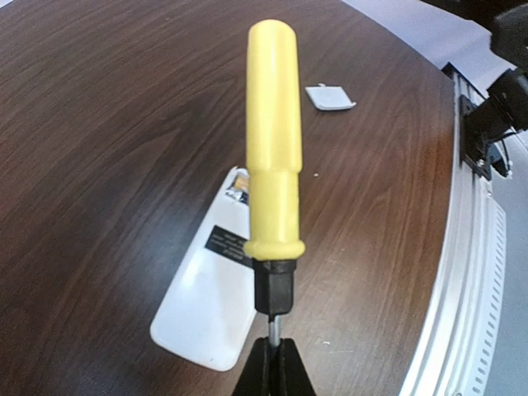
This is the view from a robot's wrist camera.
Input: teleop here, will the yellow handle fit between the pads at 3 cm open?
Output: yep
Input: So how far away from us is the yellow handle in this picture?
Output: 8 cm
